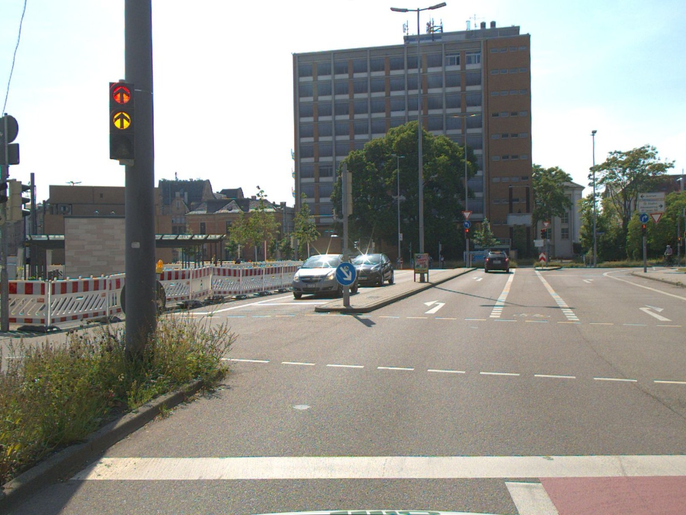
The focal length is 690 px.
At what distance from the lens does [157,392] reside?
6560 millimetres

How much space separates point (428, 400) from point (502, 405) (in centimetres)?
79

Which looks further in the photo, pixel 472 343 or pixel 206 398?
pixel 472 343

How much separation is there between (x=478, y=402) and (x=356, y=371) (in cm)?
218

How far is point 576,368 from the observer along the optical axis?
9241mm

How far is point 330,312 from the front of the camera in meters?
17.9

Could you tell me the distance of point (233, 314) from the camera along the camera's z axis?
723 inches

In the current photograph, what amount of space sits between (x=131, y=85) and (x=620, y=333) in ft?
33.0

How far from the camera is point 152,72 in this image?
7.96 meters

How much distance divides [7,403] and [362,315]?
1251 cm

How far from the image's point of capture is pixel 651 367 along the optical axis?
30.6 feet

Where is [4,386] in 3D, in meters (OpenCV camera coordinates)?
(-2.31, 0.84, 4.74)

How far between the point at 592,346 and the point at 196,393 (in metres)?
7.02

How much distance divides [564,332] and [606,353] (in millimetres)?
2571

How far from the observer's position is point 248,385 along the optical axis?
802 centimetres

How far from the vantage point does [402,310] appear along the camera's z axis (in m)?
18.1

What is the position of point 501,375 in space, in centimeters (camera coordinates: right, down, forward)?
(200, 142, 874)

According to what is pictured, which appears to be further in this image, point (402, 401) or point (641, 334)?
point (641, 334)

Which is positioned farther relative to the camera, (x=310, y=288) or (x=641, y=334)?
(x=310, y=288)

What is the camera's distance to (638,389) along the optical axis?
26.2 ft

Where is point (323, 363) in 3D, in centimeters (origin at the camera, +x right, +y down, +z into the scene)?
(-26, 140, 957)

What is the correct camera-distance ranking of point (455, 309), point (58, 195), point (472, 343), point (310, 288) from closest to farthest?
1. point (472, 343)
2. point (455, 309)
3. point (310, 288)
4. point (58, 195)

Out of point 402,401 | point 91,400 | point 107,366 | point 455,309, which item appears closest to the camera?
point 91,400
